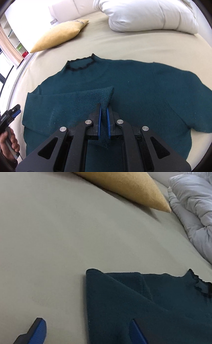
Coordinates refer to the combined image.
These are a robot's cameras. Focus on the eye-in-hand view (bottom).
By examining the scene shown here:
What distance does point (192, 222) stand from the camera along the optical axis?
561 millimetres

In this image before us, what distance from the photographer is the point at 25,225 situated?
0.193 meters

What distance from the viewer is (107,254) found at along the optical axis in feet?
0.732

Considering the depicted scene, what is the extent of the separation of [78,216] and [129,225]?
121 mm

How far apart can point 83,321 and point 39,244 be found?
110 millimetres

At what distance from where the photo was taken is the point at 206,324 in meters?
0.213

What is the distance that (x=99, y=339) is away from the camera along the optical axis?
0.407 feet

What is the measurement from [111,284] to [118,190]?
0.353 meters

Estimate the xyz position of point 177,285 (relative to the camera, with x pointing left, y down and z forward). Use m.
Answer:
(-0.132, 0.046, 0.252)

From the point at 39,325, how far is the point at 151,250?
25.5 cm

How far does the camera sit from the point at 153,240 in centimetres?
33.6

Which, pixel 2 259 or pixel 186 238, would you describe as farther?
pixel 186 238

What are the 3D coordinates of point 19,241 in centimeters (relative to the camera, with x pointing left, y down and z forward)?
(10.9, -2.4, 16.9)

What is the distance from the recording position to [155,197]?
1.381 feet

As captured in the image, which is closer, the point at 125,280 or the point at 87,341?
the point at 87,341

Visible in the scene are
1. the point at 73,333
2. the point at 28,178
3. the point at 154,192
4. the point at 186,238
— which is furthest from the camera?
the point at 186,238

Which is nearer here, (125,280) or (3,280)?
(3,280)

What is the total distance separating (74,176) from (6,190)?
24.9 cm

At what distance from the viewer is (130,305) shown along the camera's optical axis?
162 millimetres

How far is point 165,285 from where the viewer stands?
0.776ft

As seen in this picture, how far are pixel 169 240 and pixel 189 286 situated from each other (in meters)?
0.165

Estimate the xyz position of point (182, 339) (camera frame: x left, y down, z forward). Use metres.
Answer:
(-0.111, 0.107, 0.167)

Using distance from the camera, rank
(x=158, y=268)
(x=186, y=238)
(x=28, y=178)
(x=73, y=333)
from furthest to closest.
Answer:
(x=186, y=238)
(x=28, y=178)
(x=158, y=268)
(x=73, y=333)
